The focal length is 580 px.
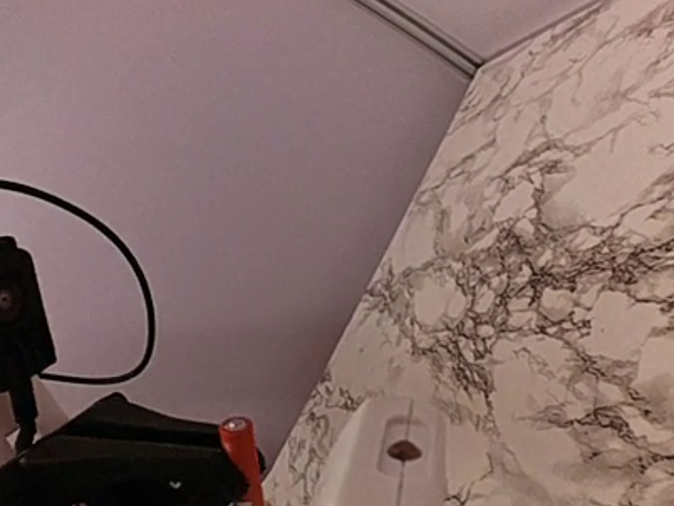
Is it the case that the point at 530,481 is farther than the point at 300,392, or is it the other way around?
the point at 300,392

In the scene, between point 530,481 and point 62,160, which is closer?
point 530,481

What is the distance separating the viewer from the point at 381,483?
0.076 metres

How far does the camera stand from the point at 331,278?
0.789 metres

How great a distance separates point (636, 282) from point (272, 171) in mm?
554

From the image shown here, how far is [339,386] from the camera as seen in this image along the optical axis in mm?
641

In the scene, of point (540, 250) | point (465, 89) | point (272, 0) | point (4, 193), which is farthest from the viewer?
point (465, 89)

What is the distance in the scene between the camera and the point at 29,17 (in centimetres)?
68.5

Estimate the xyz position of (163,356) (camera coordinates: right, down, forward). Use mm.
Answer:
(-228, 135, 729)

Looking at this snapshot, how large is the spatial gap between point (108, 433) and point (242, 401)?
1.909 ft

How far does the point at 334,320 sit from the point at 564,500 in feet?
1.758

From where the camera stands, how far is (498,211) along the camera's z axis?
0.509m

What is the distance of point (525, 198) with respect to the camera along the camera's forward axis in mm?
476

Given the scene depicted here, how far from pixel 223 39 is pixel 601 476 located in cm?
71.5

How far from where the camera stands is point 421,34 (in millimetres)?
818

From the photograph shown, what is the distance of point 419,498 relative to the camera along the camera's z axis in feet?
0.243

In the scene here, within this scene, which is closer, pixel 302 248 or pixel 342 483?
pixel 342 483

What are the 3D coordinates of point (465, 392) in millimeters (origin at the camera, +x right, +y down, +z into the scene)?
(94, 103, 410)

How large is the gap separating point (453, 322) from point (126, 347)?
0.446 metres

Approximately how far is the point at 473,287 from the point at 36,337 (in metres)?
0.365

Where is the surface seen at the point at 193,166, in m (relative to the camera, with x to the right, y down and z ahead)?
(-0.191, -0.115, 0.749)

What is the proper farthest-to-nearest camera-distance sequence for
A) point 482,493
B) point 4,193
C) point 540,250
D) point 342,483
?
point 4,193, point 540,250, point 482,493, point 342,483

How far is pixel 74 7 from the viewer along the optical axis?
704 millimetres
